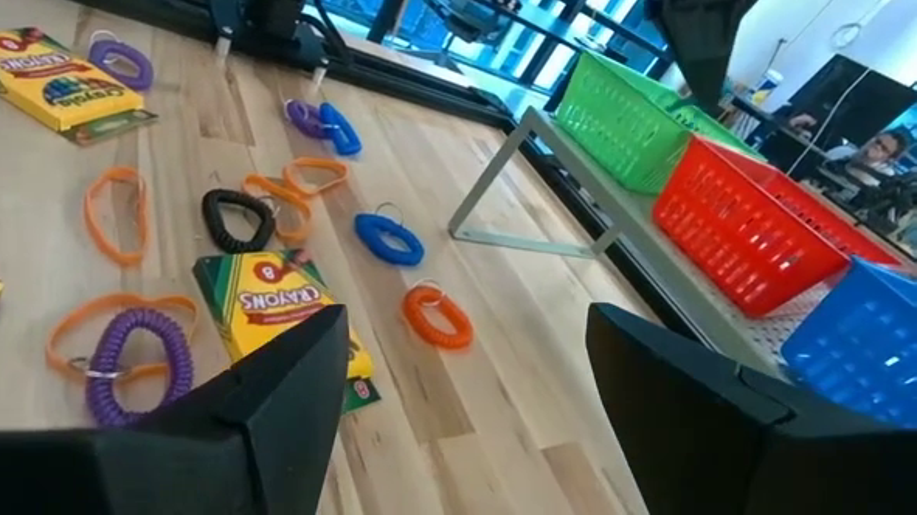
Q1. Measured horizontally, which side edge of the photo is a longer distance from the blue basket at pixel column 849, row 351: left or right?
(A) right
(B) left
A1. (B) left

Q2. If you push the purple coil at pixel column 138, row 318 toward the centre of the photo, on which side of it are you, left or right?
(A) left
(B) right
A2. (A) left

